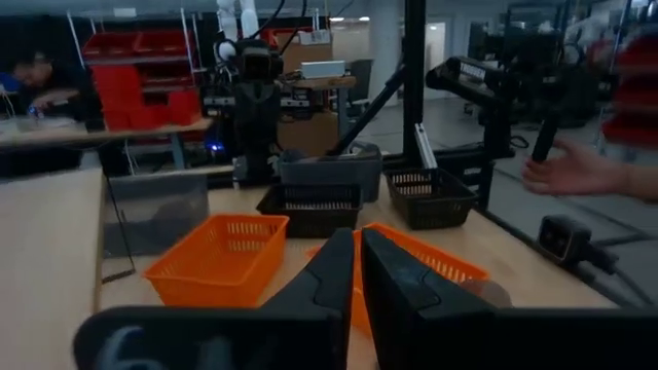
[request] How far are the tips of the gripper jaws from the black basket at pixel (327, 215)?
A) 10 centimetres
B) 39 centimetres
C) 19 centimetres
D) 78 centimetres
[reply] B
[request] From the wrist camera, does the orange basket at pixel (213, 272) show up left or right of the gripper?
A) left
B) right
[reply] A
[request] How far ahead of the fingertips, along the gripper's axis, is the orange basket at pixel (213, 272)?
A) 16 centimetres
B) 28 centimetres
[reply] B
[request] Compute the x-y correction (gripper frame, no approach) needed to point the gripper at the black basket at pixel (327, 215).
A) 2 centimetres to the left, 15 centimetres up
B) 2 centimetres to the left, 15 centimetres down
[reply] B
